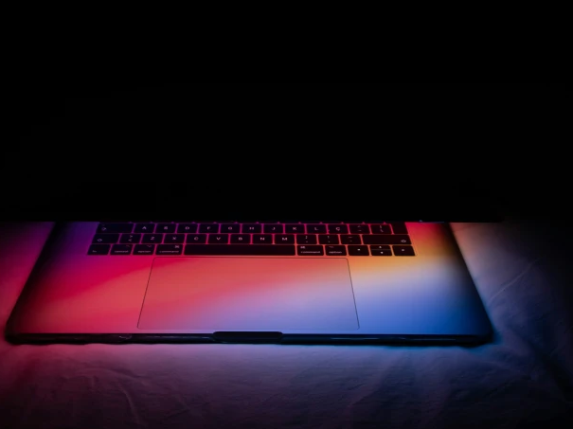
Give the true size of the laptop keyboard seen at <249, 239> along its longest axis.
26.4 cm
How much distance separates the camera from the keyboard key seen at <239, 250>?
39.7 cm
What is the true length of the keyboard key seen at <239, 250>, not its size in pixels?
9.0 cm
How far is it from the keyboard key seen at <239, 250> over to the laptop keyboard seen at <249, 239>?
1.5 cm
